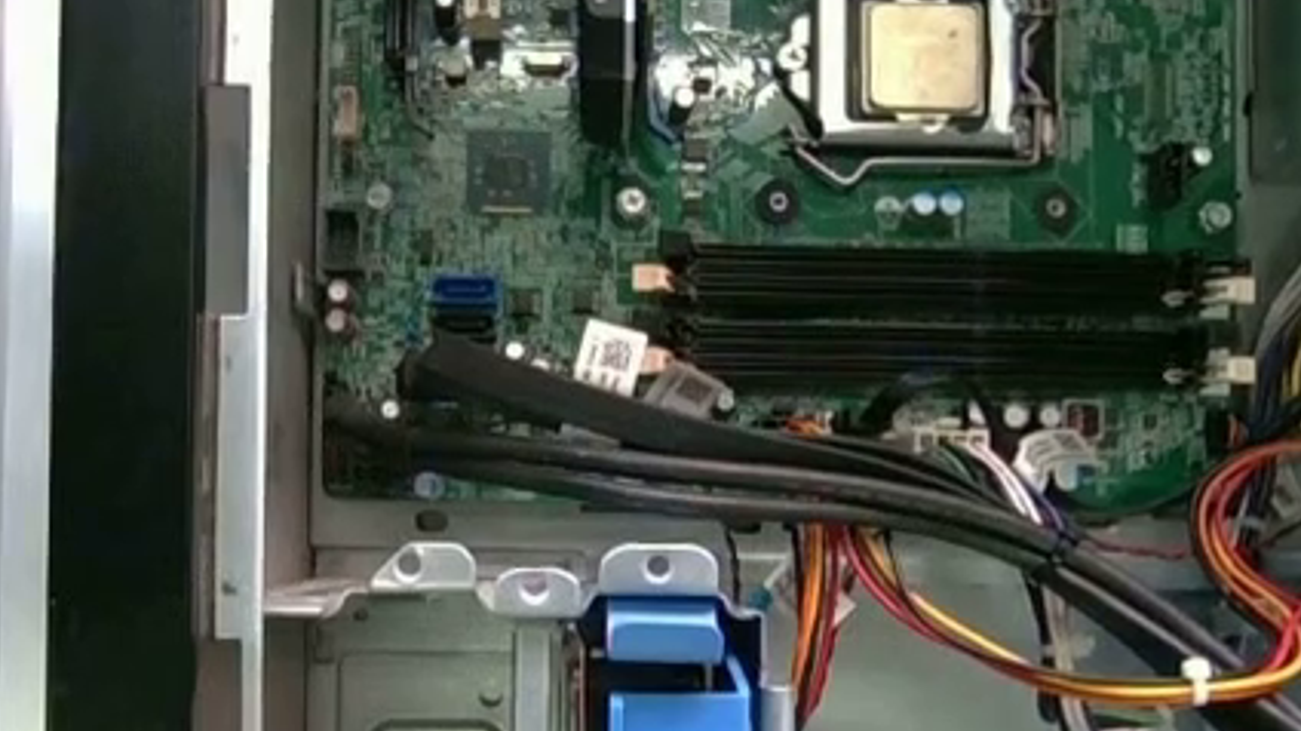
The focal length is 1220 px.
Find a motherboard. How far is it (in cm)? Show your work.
Location: (762, 93)
Opposite edges: (323, 139), (1238, 139)
Span in pixels = 1238 - 323 = 915 px
Physical span ~ 24.4 cm
Depth = focal length * physical span / span in pixels = 1220 * 24.4 / 915 = 32.5 cm
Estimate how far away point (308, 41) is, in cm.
30.7
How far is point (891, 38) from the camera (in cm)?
31.7
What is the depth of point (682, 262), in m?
0.311
